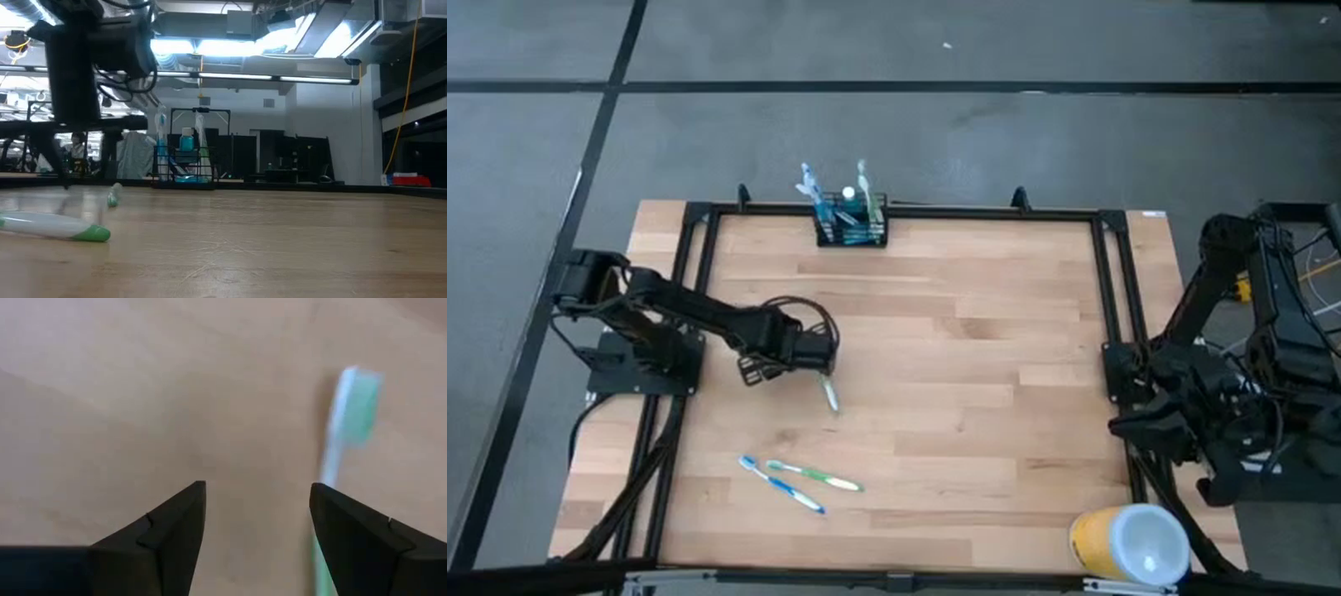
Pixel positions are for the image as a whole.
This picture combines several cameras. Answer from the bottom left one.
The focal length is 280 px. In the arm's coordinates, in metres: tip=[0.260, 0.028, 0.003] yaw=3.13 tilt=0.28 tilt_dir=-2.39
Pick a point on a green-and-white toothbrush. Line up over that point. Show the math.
Green-and-white toothbrush: at (345, 425)
Where the gripper would land: (248, 483)
Error right in the image ≈ 0.044 m
Error up in the image ≈ 0.026 m
Image right, in the arm's axes = (cos(yaw), sin(yaw)) = (cos(3.13), sin(3.13)) = (-1.000, 0.012)
Image up, in the arm's axes = (-sin(yaw), cos(yaw)) = (-0.012, -1.000)
Move = error right × image right + error up × image up = 0.044 × (-1.000, 0.012) + 0.026 × (-0.012, -1.000) = (-0.044, -0.025) m
New position = tip + move = (0.260, 0.028) + (-0.044, -0.025) = (0.216, 0.003) m
Distance to move = √((-0.044)² + (-0.025)²) = 0.051 m
Lined up before moving (within 0.02 m)? 0.051 ≥ 0.02, so no
